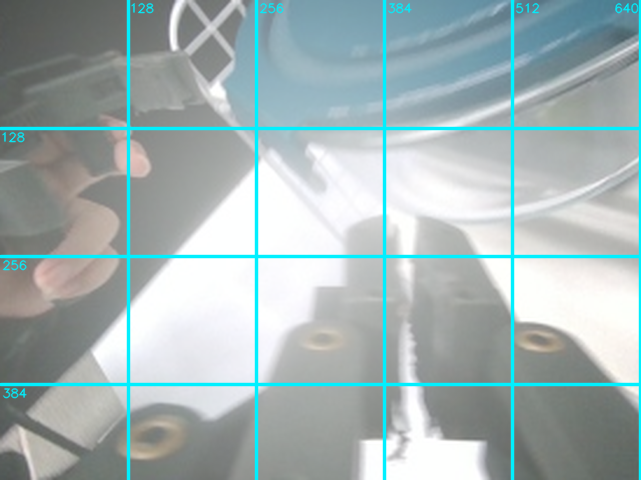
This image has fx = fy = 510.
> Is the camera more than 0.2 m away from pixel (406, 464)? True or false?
True.
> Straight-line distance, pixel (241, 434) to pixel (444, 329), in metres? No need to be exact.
Roughly 0.03 m.
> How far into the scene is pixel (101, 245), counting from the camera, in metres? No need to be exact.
Roughly 0.26 m.
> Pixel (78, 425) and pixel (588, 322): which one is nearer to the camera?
Pixel (588, 322).
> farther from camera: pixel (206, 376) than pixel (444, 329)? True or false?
True.
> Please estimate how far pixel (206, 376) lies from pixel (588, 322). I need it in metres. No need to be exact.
Roughly 0.33 m.
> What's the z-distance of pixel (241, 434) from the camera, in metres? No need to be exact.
Roughly 0.06 m.
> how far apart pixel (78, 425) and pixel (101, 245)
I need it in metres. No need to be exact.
Roughly 1.55 m.
